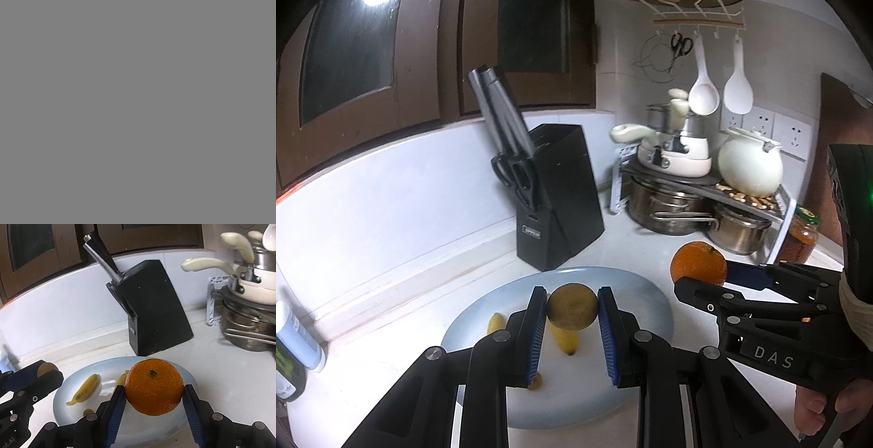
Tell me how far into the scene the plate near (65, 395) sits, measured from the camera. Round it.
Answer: 12 inches
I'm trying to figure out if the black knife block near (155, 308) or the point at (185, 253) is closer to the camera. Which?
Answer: the black knife block near (155, 308)
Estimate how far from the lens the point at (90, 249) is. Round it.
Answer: 9 inches
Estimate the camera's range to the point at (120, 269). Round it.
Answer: 15 inches
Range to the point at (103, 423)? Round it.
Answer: 3 inches
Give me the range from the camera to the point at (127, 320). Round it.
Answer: 16 inches
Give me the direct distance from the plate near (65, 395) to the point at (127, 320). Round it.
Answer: 10 inches
